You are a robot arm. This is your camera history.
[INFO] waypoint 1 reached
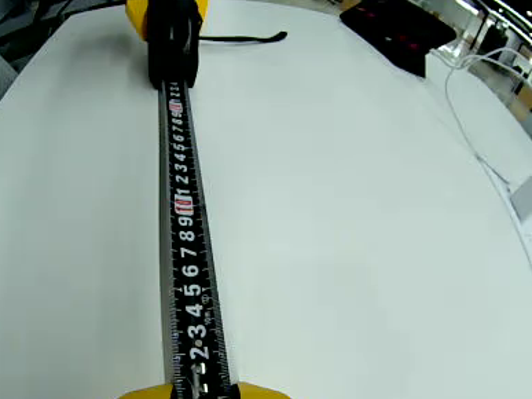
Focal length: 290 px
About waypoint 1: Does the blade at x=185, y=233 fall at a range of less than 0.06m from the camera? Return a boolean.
false
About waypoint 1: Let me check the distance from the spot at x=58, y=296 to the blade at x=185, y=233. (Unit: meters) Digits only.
0.080
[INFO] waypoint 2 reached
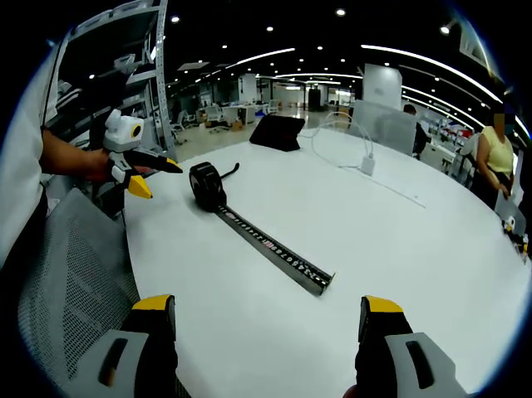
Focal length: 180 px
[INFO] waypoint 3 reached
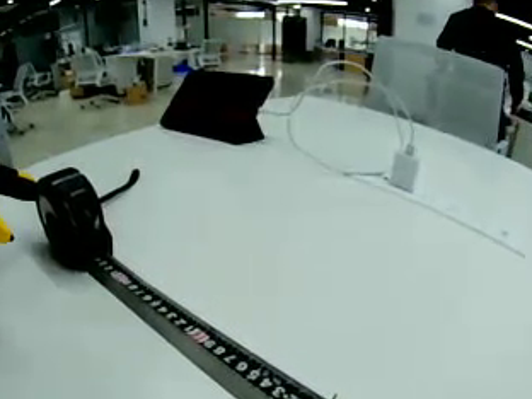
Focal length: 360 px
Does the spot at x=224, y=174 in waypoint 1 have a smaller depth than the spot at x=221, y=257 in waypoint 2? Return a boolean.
true
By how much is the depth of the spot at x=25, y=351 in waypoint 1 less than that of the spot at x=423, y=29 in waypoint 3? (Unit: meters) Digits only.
4.187
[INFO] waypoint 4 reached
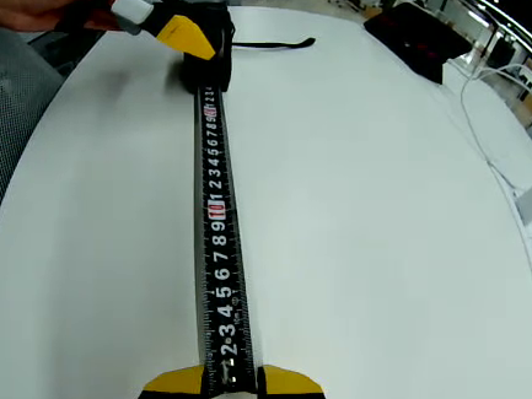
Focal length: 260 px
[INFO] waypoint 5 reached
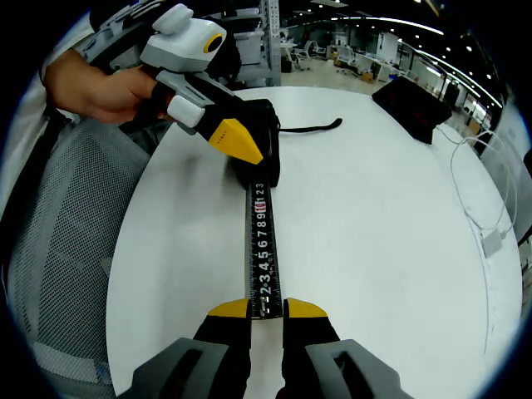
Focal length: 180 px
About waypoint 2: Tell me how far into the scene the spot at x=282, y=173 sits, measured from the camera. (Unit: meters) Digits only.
0.453
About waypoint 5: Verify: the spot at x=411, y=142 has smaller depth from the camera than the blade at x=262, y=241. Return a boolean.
false
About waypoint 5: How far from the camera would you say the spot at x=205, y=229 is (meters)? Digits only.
0.178
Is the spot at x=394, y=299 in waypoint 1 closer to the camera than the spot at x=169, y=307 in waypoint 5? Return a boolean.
false
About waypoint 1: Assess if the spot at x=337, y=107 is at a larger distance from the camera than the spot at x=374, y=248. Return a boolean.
true
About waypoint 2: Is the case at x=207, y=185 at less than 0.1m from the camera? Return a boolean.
false
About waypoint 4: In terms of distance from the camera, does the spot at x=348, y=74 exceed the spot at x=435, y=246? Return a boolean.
true
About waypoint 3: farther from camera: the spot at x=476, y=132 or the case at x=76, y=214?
spot at x=476, y=132
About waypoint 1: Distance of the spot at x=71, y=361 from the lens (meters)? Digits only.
0.103
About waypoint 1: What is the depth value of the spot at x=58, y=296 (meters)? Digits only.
0.120
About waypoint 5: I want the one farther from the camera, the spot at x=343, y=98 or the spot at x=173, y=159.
spot at x=343, y=98
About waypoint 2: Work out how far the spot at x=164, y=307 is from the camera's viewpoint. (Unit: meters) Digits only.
0.084
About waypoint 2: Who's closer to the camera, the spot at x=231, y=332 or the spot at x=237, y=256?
spot at x=231, y=332
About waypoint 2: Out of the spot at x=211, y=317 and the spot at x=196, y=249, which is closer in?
spot at x=211, y=317
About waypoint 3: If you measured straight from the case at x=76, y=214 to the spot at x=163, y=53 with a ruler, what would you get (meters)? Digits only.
4.731
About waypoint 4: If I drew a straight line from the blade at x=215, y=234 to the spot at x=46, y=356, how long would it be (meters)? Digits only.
0.137
